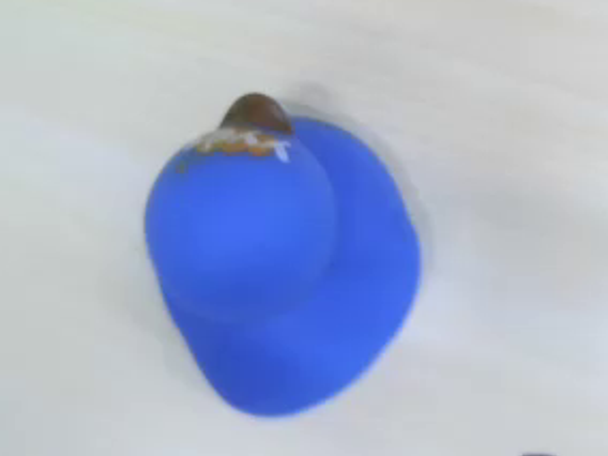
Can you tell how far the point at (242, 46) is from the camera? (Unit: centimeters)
Roughly 19.8 cm
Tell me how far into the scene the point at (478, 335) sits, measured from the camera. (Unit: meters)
Roughly 0.171 m
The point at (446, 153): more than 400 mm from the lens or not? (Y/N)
N
